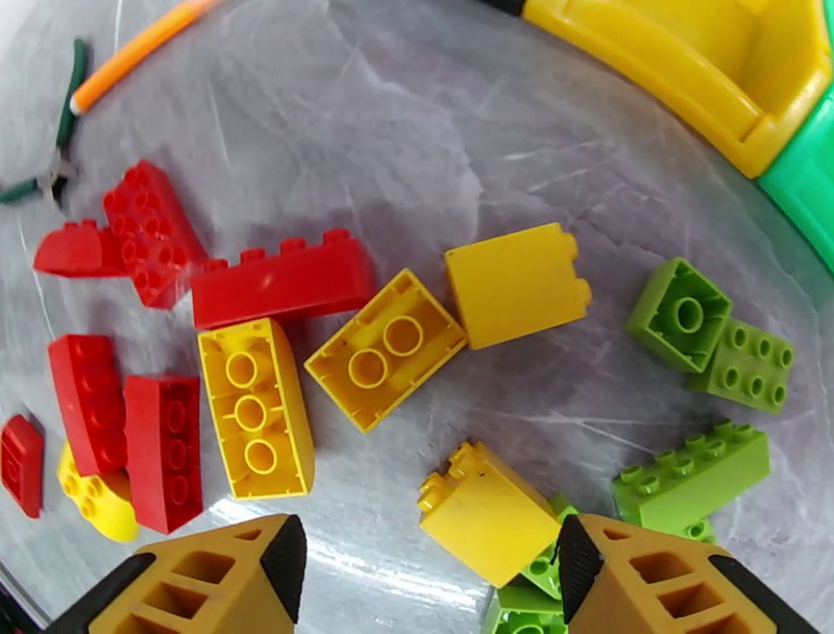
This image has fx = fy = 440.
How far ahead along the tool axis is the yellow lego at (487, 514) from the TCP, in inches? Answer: 1.2 in
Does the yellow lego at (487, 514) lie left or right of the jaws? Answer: Right
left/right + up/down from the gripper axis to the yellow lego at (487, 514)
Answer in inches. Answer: 0.6 in to the right / 1.2 in down
